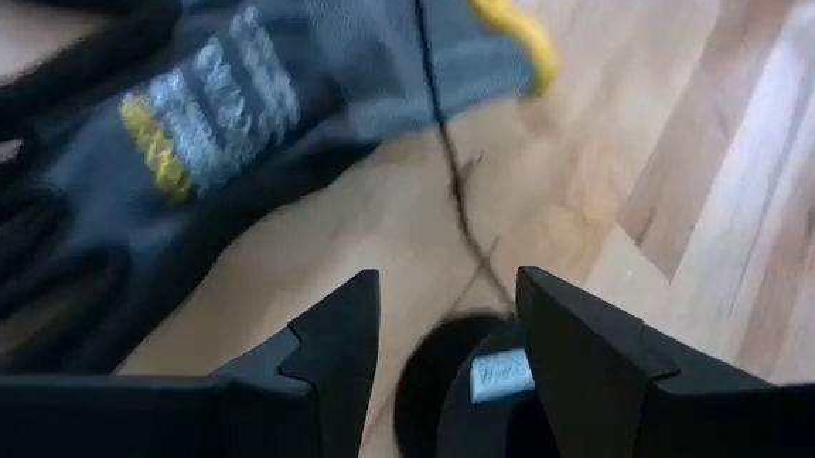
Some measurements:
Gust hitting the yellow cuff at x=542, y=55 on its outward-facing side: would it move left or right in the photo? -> left
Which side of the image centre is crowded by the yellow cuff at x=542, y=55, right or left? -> right
